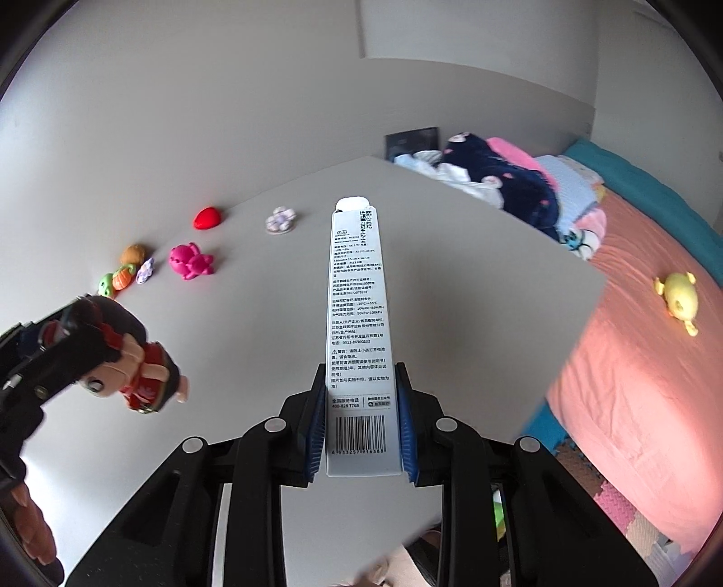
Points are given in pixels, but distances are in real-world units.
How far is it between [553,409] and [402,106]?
95.7cm

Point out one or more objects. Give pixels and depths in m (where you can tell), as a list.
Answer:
- long white carton (355, 334): 0.113 m
- bed (632, 361)
- table (452, 316): 0.233 m
- yellow plush (678, 298)

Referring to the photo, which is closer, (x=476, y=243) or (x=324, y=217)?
(x=476, y=243)

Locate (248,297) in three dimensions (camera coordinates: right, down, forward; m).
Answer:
(-0.116, -0.007, 0.270)

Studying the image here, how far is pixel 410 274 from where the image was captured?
272 millimetres

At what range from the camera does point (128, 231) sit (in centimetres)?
31.5

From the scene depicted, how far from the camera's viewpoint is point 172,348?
23.1cm

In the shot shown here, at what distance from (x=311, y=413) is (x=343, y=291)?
0.06m

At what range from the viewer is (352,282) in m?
0.13

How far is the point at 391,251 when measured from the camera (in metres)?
0.30

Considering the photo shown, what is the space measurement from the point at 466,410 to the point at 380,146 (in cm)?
53.7

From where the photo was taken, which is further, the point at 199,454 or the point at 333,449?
the point at 333,449

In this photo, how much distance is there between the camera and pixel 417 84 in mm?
459

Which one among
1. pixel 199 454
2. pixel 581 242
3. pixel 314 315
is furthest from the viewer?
pixel 581 242

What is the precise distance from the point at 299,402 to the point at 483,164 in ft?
2.01

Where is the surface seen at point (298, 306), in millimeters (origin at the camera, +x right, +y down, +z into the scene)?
(-59, 3, 255)

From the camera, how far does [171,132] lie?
0.28 meters

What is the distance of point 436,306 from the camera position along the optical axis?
242 mm
